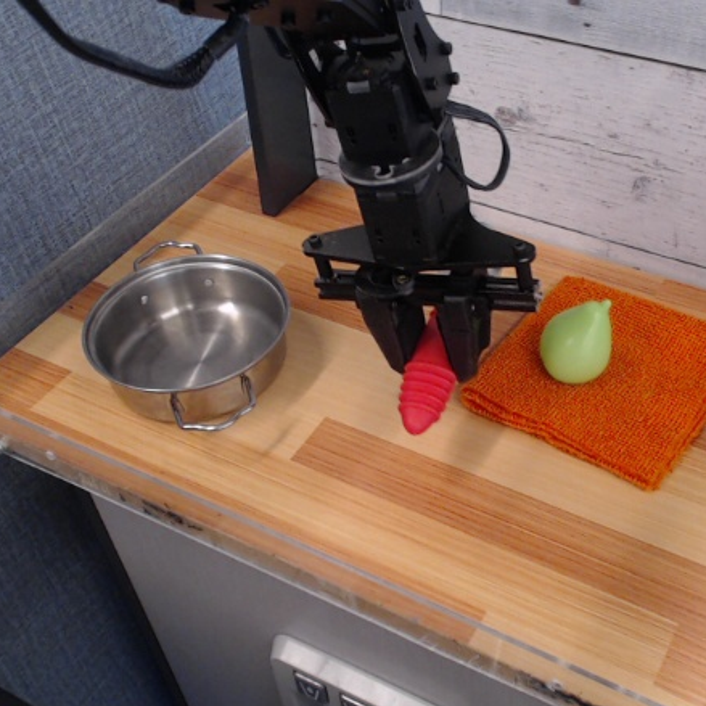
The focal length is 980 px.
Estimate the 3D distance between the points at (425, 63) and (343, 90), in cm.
3.0
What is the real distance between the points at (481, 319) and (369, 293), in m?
0.049
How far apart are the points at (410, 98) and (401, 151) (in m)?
0.019
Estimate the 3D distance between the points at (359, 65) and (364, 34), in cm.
3.7
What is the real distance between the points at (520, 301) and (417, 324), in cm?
6.6
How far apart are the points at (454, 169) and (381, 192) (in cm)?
4.9
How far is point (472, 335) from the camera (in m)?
0.410
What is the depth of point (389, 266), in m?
0.398
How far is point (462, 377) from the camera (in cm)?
43.3
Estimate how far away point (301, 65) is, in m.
0.341
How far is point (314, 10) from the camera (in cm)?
29.0
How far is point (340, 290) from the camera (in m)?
0.429
